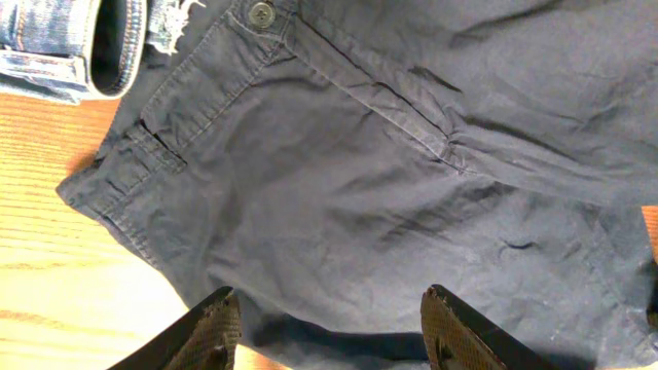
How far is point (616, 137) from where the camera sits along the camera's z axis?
10.34 inches

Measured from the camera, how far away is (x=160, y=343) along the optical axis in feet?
0.201

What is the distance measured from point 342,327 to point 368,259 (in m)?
0.069

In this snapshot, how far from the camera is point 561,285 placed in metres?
0.296

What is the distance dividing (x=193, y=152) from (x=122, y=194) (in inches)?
2.52

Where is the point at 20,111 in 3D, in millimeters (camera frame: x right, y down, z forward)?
(-216, -51, 229)

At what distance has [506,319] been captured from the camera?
0.302 metres

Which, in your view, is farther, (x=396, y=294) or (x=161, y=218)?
(x=396, y=294)

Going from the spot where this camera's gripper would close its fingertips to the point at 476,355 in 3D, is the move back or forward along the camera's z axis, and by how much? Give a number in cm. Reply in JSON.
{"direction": "back", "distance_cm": 3.2}

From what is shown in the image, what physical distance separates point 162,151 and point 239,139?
5.6 cm

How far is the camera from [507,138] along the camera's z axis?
0.844 feet

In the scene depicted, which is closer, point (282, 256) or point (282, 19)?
point (282, 19)

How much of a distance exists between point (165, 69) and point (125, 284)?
0.567ft

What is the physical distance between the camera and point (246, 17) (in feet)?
0.733

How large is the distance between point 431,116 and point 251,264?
0.183 metres

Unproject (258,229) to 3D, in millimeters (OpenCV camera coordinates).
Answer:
(-58, 35, 264)

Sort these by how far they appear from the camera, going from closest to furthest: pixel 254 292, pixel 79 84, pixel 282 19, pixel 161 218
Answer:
pixel 79 84 < pixel 282 19 < pixel 161 218 < pixel 254 292

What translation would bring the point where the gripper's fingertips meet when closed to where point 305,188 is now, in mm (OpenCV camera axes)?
(-19, -31, 162)

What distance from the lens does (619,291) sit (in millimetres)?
302

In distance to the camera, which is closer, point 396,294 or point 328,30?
point 328,30

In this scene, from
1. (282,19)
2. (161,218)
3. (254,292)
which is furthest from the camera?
(254,292)

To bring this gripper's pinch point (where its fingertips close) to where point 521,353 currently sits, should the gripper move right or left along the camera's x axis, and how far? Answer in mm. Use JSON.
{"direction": "right", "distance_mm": 34}

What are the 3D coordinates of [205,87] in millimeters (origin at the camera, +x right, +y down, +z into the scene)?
(-89, -68, 233)

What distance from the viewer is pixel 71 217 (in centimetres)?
25.1

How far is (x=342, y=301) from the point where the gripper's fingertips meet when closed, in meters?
0.202

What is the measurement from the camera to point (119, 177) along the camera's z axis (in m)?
0.246

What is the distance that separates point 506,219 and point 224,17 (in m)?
0.263
